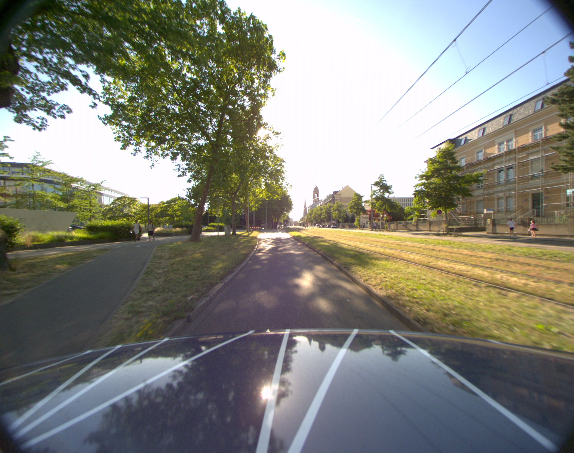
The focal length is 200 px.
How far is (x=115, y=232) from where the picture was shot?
16.2m

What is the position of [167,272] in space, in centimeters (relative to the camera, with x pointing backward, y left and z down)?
(-663, 398, 143)

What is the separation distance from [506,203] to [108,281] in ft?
148

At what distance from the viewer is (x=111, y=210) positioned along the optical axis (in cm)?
3824

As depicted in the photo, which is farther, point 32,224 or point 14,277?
point 32,224

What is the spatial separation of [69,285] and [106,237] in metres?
12.9

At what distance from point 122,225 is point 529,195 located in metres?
47.7

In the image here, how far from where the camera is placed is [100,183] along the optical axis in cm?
4133

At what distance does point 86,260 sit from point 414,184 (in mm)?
30802

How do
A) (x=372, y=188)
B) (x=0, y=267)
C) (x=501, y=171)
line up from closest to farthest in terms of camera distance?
1. (x=0, y=267)
2. (x=501, y=171)
3. (x=372, y=188)

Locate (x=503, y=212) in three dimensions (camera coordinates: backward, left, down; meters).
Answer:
(-30.34, -32.37, -2.46)

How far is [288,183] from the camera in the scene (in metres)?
40.1

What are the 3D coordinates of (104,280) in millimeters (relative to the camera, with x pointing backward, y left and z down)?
(-5742, 5224, 1464)

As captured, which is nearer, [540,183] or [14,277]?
[14,277]

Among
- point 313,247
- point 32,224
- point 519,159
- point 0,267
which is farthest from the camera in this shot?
point 519,159

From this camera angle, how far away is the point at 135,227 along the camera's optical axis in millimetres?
16801

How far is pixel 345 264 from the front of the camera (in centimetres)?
745

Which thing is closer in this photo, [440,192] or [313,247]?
[313,247]

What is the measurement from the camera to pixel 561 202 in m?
23.9

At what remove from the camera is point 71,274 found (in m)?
6.37

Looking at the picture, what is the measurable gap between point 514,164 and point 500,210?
6815mm

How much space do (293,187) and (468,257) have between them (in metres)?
35.5

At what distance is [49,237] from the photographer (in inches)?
529
